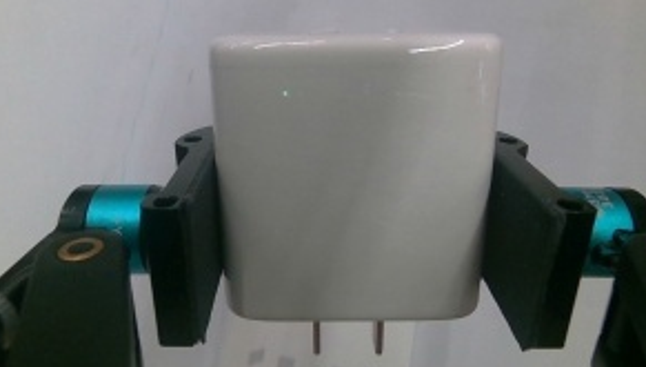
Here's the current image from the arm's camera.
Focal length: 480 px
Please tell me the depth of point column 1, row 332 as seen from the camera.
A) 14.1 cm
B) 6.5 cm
B) 6.5 cm
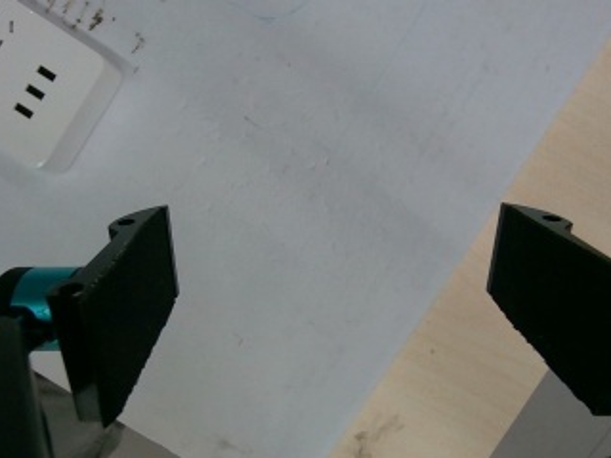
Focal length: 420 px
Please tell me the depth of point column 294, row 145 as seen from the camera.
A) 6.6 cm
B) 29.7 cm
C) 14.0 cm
B) 29.7 cm
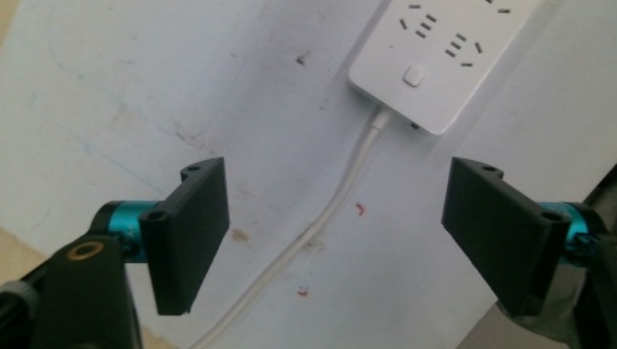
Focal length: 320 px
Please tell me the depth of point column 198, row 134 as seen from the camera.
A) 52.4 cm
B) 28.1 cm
B) 28.1 cm
